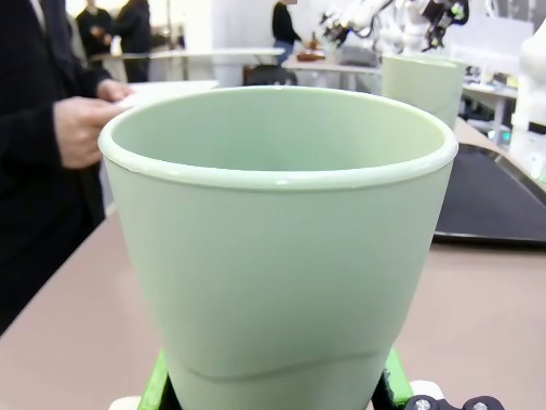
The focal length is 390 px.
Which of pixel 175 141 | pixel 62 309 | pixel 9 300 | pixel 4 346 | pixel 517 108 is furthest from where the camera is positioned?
pixel 517 108

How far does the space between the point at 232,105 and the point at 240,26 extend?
477.2 centimetres

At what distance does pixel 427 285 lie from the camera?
303 mm

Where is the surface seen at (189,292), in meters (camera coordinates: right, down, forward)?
(-0.015, 0.016, 0.068)

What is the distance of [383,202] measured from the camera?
6.0 centimetres

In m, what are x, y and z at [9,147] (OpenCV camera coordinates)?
(-0.295, -0.069, 0.372)

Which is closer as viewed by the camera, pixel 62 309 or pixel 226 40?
pixel 62 309

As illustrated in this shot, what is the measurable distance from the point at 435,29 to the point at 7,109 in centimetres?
91.7

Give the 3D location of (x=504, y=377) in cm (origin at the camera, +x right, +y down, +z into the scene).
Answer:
(15.4, 10.9, 21.0)

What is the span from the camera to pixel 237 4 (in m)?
4.146

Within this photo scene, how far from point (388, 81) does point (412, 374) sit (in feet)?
1.000

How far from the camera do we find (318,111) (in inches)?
4.55

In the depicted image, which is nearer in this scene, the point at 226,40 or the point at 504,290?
the point at 504,290

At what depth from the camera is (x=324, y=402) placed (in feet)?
0.282

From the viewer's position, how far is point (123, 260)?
0.329m

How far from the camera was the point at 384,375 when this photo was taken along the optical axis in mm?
111

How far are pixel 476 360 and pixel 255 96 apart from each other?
0.224m

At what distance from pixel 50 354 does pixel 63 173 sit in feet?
1.122

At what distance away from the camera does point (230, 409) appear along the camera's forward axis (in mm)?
86

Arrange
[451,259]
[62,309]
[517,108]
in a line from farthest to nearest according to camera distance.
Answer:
[517,108]
[451,259]
[62,309]

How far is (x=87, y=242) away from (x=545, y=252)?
472 mm

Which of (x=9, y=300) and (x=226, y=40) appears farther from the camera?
(x=226, y=40)

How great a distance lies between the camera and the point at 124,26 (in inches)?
125.13
